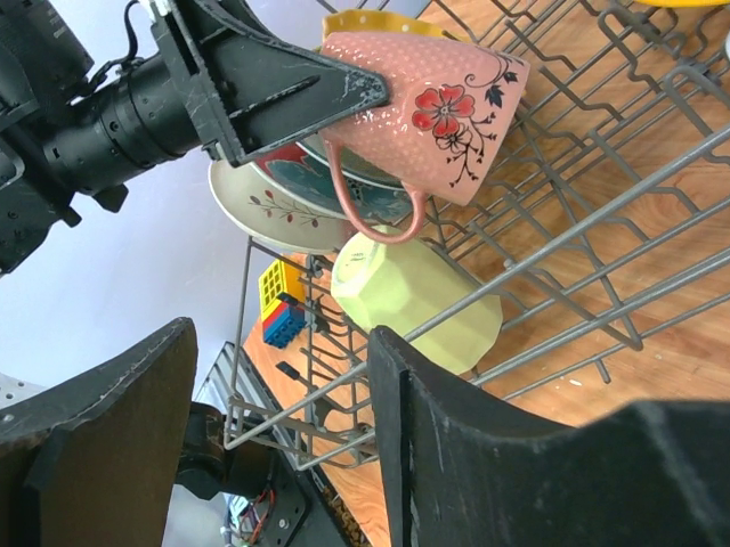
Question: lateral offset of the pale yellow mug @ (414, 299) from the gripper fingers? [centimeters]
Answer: 8.2 cm to the right

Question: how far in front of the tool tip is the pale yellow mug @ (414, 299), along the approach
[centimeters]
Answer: 11.4 cm

